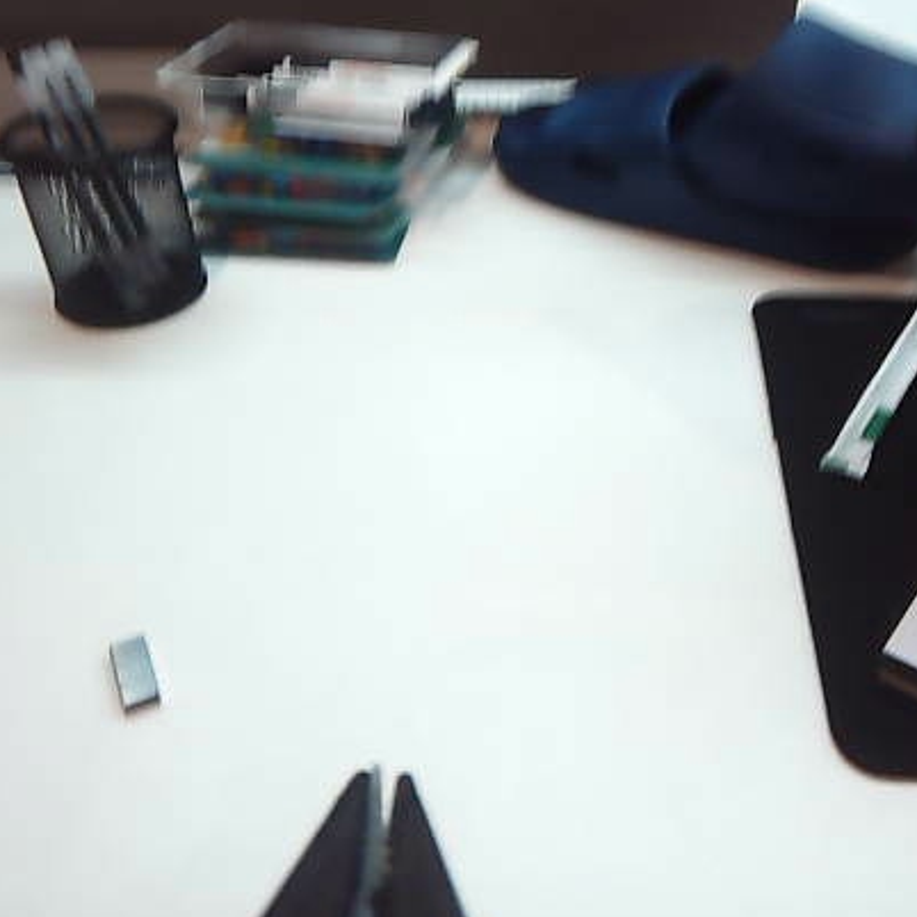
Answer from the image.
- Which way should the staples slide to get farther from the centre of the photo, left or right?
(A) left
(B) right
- (A)
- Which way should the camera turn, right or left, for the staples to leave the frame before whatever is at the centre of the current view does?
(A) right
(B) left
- (A)
